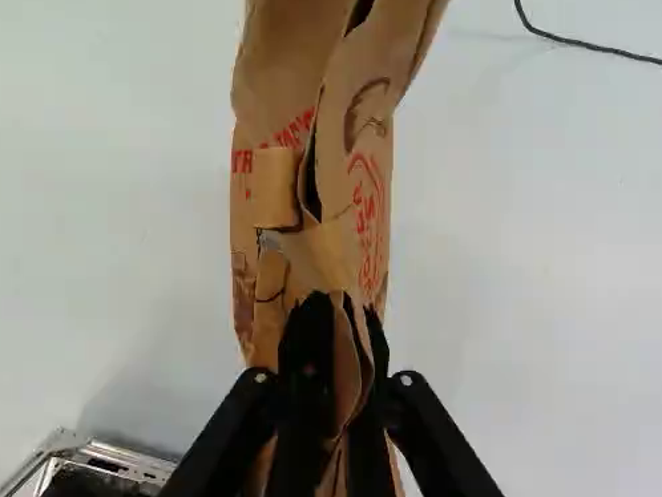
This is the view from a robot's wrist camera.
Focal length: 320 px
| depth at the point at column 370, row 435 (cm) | 10.4 |
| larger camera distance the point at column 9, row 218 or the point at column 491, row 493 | point at column 9, row 218 |
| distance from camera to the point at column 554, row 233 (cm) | 74.4 |
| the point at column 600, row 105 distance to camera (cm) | 73.9 |
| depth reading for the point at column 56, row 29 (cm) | 56.9 |
